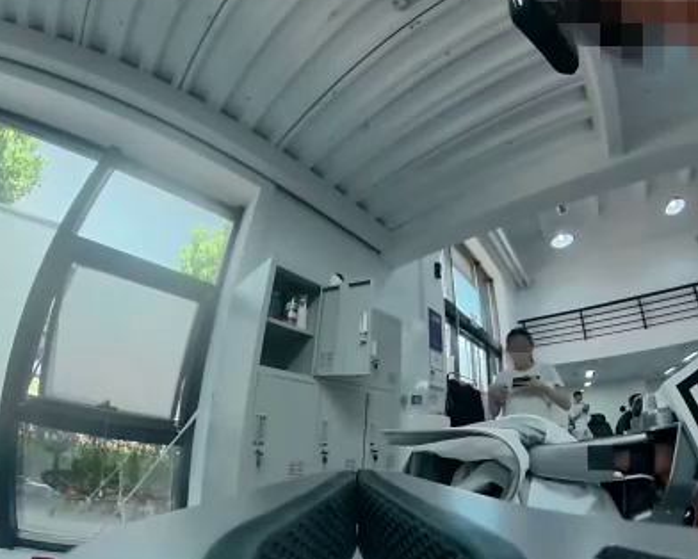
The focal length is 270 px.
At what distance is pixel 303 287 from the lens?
1395 mm

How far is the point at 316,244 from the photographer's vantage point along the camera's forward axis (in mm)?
2227

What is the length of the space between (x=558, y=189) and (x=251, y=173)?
2.312 meters

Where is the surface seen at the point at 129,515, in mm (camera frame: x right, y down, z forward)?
(-1348, 1301, 943)

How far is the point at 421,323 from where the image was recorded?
300.5 cm

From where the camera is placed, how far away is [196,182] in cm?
188.1

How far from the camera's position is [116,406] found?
1190 millimetres

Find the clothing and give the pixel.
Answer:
(490, 454)

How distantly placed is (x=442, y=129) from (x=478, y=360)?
4.494 metres

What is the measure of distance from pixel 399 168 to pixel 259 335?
180.0 cm

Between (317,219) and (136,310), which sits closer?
(136,310)

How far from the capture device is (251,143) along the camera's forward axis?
1883 millimetres

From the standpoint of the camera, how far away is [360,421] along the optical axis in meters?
1.252

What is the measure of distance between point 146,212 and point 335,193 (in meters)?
1.483

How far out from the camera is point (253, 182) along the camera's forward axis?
6.322 feet

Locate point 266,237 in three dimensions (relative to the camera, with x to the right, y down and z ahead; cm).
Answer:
(-58.0, -30.5, 189.8)

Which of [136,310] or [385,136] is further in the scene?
[385,136]

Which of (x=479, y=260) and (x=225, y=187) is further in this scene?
(x=479, y=260)
